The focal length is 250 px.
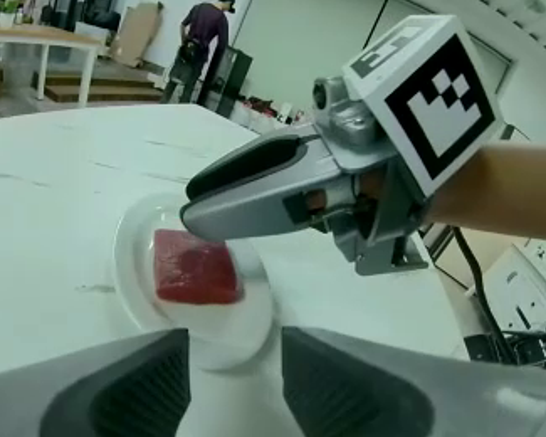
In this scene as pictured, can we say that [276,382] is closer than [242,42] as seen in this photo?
Yes

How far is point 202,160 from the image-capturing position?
1.283ft

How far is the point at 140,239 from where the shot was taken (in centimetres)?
19.0

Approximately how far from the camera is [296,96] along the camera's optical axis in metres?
3.286

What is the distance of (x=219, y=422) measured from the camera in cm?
12.2

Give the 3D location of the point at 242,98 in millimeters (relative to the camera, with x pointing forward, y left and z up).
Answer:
(3394, 403, 1736)

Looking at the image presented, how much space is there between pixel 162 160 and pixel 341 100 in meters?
0.273

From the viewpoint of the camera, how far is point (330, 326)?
0.745ft

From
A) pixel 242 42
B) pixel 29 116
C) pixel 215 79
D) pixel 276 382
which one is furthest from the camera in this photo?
pixel 242 42

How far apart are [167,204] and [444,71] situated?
0.241 m

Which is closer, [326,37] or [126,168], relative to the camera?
[126,168]

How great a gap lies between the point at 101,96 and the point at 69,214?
10.325ft

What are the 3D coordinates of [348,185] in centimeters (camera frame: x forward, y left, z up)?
(13.5, -4.1, 1.7)

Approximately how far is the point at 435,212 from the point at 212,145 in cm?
40.9

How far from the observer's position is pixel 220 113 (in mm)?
3023

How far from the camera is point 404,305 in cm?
31.4

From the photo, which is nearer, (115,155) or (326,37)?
(115,155)

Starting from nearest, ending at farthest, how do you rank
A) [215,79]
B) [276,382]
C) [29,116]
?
[276,382] → [29,116] → [215,79]

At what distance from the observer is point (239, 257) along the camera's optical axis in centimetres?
22.9

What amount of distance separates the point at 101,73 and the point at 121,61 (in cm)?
112.9

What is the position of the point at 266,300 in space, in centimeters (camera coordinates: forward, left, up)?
(20.0, 0.4, -6.6)

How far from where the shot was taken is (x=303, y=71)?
10.251 ft

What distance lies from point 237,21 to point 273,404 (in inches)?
160.62
